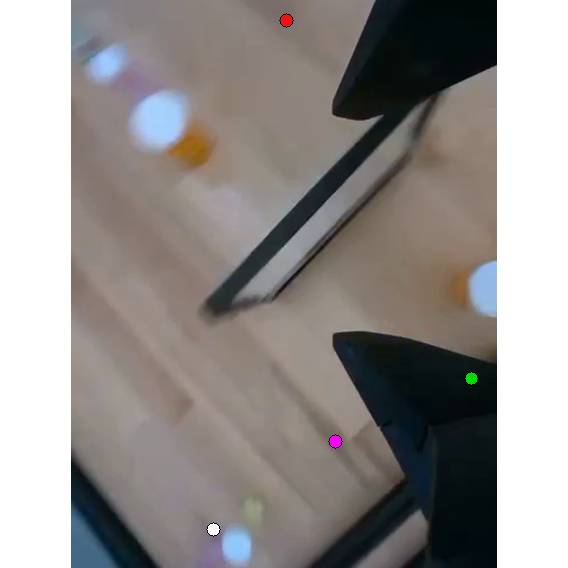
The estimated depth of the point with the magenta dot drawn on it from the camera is 37.9 cm.
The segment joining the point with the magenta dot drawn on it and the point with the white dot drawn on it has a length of 15.3 cm.
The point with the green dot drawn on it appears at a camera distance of 7.8 cm.
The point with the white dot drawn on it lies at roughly 39.6 cm from the camera.
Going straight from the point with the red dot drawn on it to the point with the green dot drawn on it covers 44.5 cm.
